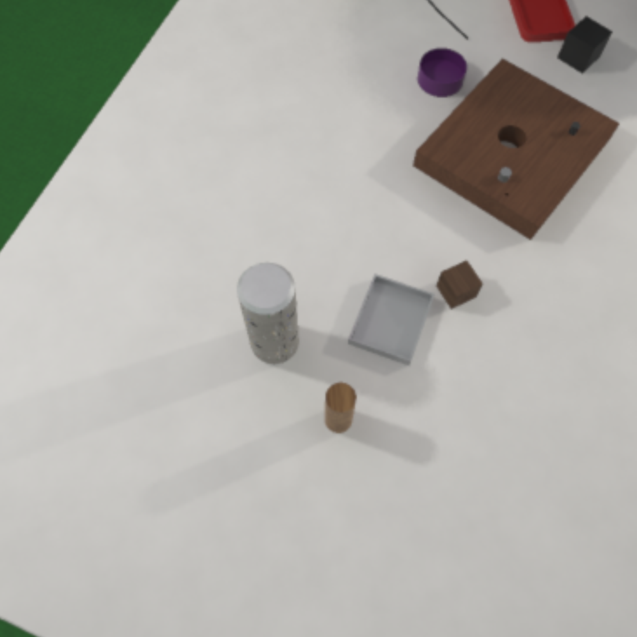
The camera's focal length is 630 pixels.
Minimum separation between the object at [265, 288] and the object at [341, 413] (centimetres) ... 6.9
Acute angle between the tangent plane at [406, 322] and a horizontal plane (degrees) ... 0
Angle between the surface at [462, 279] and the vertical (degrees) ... 90
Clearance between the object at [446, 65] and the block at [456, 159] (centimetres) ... 2.3
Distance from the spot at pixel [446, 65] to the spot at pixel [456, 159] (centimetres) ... 17.7
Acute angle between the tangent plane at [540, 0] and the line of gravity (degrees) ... 90
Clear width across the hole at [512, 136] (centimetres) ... 3.5
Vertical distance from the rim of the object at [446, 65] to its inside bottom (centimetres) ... 1.8
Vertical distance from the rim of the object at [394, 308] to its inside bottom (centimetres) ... 1.1
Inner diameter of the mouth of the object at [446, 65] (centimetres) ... 6.0
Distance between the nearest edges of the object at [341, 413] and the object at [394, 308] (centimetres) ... 6.9
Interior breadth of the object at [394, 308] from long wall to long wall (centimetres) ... 6.6
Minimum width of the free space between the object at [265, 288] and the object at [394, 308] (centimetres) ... 5.3
